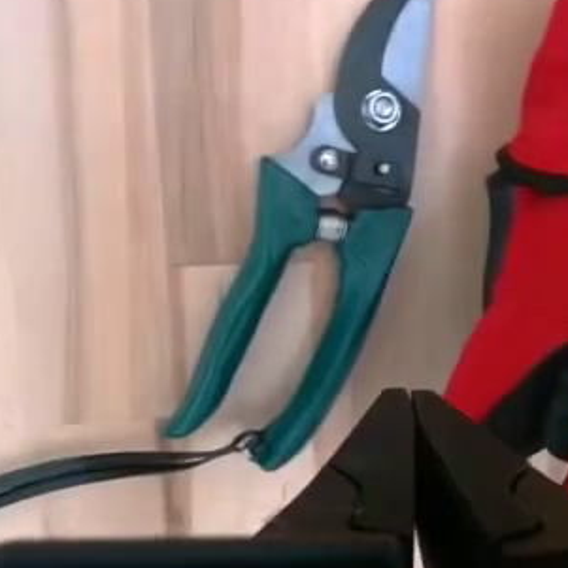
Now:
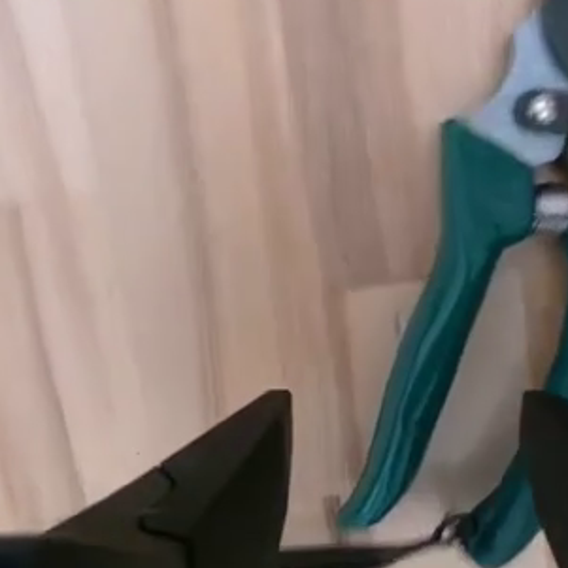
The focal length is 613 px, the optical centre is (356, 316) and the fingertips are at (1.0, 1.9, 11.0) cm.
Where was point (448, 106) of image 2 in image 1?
[267, 146]
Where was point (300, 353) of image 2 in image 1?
[146, 310]
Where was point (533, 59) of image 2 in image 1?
[325, 125]
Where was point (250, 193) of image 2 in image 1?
[117, 187]
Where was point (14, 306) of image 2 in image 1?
out of view
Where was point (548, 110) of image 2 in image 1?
[332, 160]
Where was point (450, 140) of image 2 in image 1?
[265, 171]
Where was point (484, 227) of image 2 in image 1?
[283, 232]
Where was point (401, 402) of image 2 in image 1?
[215, 349]
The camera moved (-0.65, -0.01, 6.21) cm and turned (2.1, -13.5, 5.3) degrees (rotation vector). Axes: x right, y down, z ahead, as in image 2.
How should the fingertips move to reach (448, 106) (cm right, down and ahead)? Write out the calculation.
In image 1: (267, 146)
Lens distortion: small
Corrected for the turn = (267, 146) rotated by (-2.1, 13.5, -5.3) degrees = (398, 174)
Parallax in y = 174 - 106 = 68 px
Pixels from centre = 174 - 316 = -142 px
Depth = (focal length · move down - pixels from centre · move ahead) / parallax = (613 · (-0.01) - (-142) · 6.21) / 68 = (-6.13 - (-881.82)) / 68 = 875.69 / 68 = 12.9 cm
Right of the camera = (x - centre x) · depth / focal length = (448 - 356) · 12.9 / 613 = 1.9 cm
Down from the camera = (y - centre y) · depth / focal length = (106 - 316) · 12.9 / 613 = -4.4 cm
Offset = (right, down, depth) - fingertips = (1.9, -4.4, 12.9) - (1.0, 1.9, 11.0) = (0.9, -6.3, 1.9) cm
Would the fingertips close on that exact spot? no
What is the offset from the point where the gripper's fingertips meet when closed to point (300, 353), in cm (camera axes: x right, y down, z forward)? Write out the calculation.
In image 1: (146, 310)
Lens distortion: small
Corrected for the turn = (146, 310) rotated by (-2.1, 13.5, -5.3) degrees = (299, 344)
Parallax in y = 344 - 353 = -9 px, too small to triangulate
Depth by eye ≈ 14.4 cm
Right of the camera = (x - centre x) · depth / focal length = (300 - 356) · 14.4 / 613 = -1.3 cm
Down from the camera = (y - centre y) · depth / focal length = (353 - 316) · 14.4 / 613 = 0.9 cm
Offset = (right, down, depth) - fingertips = (-1.3, 0.9, 14.4) - (1.0, 1.9, 11.0) = (-2.3, -1.0, 3.4) cm
Would the fingertips close on that exact spot? no
